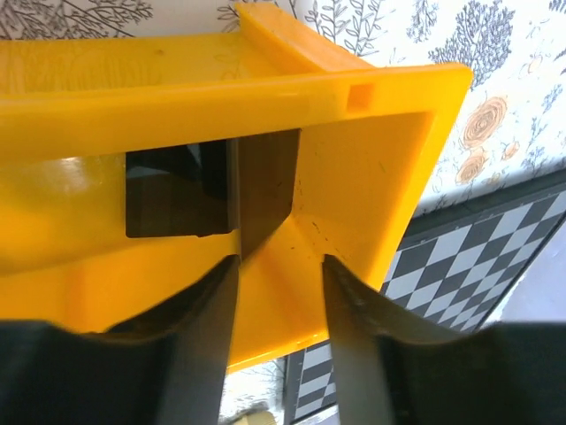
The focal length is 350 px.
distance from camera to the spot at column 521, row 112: 0.24 meters
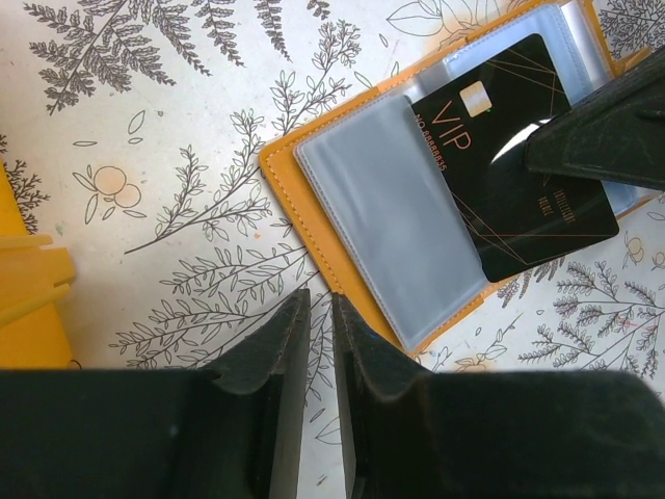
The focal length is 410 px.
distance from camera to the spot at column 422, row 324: 0.17 meters
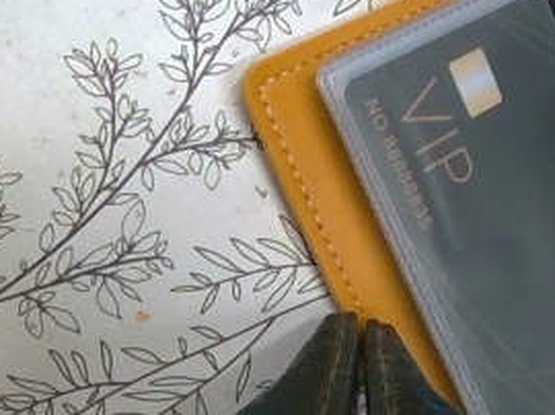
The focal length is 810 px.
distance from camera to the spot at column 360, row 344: 0.15 meters
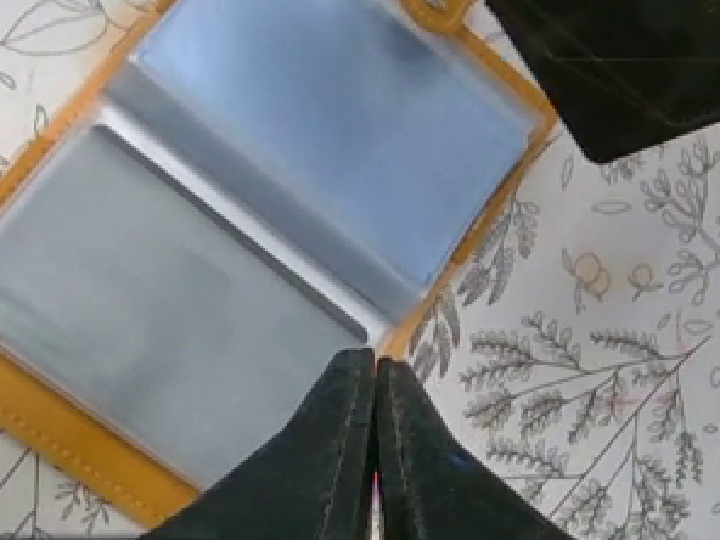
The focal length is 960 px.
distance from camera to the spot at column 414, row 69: 0.26 meters
